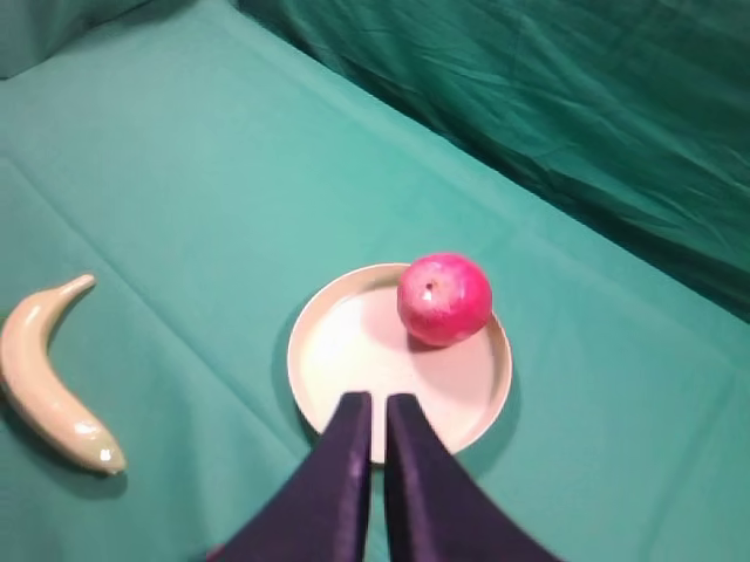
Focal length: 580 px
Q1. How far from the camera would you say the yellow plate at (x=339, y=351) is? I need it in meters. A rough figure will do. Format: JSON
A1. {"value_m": 0.47}

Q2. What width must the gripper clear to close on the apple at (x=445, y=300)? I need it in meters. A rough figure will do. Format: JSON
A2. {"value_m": 0.07}

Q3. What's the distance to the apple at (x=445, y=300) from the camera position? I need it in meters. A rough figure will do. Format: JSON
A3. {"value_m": 0.42}

